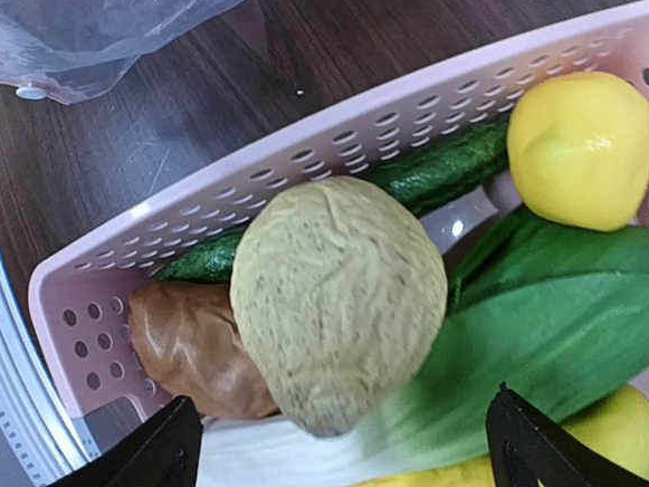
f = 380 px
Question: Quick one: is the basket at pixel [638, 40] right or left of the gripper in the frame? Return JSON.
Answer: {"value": "right"}

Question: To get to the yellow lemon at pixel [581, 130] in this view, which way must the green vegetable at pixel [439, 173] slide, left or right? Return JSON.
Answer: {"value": "right"}

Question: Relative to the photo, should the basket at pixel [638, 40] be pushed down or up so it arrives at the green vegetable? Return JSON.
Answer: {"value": "down"}

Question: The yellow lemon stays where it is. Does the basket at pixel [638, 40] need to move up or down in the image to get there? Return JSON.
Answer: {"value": "down"}

